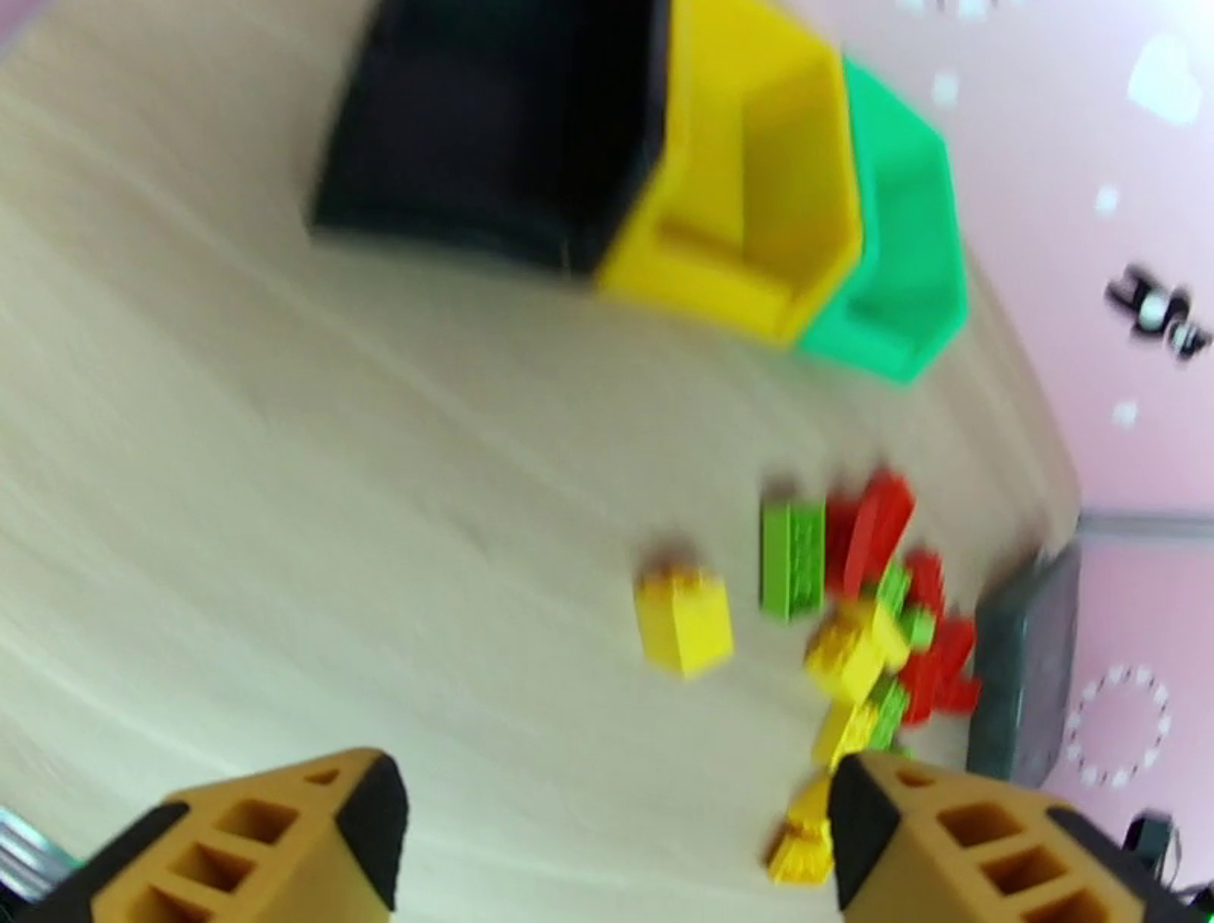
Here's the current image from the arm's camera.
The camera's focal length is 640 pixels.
The yellow brick seen at <685, 626> has a depth from the camera of 28.5cm.
Measured across, the yellow brick seen at <685, 626> comes to 4.4cm.
Between the yellow bin seen at <744, 233> and the black bin seen at <500, 123>, the one closer to the camera is the black bin.
